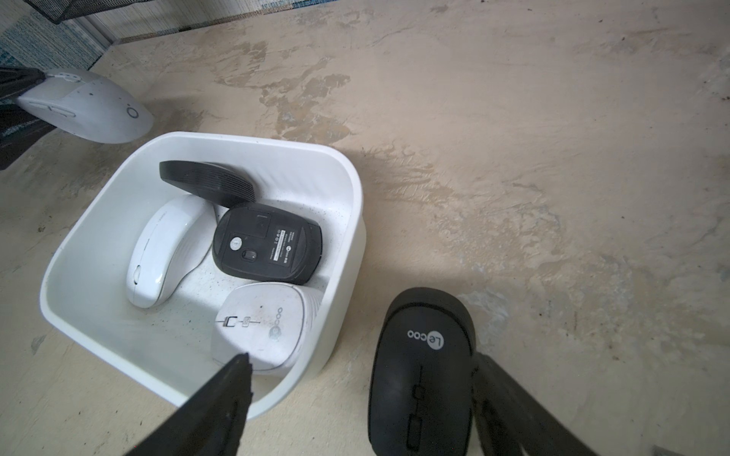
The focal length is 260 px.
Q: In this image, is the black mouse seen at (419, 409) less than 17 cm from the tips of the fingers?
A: yes
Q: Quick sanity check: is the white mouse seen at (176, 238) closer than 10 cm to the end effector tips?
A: no
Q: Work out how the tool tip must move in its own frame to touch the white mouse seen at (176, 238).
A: left 17.1 cm, down 2.7 cm, forward 14.1 cm
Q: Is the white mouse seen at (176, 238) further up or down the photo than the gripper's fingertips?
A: up
